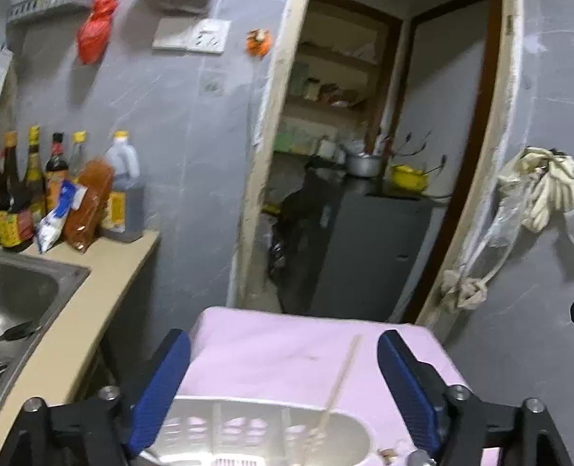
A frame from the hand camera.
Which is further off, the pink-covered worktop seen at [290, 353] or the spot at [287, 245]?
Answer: The spot at [287, 245].
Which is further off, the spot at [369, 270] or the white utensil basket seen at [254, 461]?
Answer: The spot at [369, 270].
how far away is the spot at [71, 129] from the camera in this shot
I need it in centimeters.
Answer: Depth: 57.1 cm.
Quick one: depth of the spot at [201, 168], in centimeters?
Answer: About 67.5 cm from the camera.
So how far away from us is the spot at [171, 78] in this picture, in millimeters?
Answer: 579 mm, roughly.
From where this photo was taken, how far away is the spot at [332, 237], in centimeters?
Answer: It's roughly 118.4 cm from the lens.
